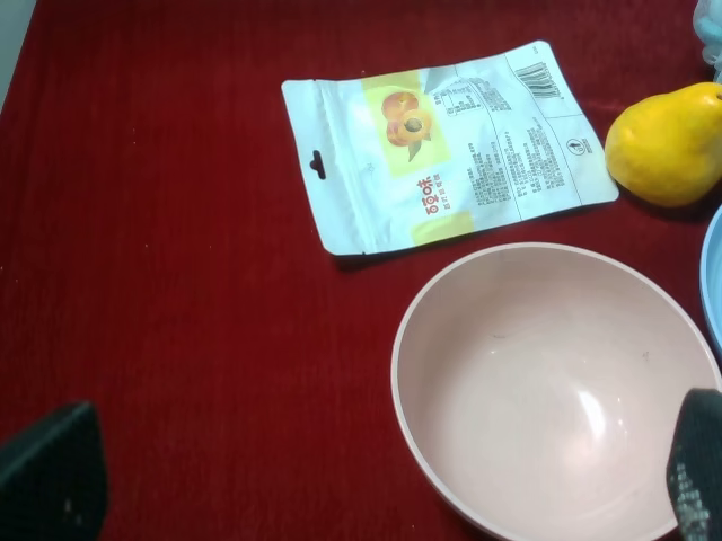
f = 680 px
[request] how far the pale pink bowl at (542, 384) from gripper fingers
Reply in plain English.
[reply] Distance is 26.8cm.
[request] Is the white snack pouch beyond where the jaws end up after a 19cm advance along their pointing direction? (Y/N)
[reply] Y
[request] Sideways move to line up with the white snack pouch, please. Reply in plain English.
[reply] Roughly 5.4cm to the right.
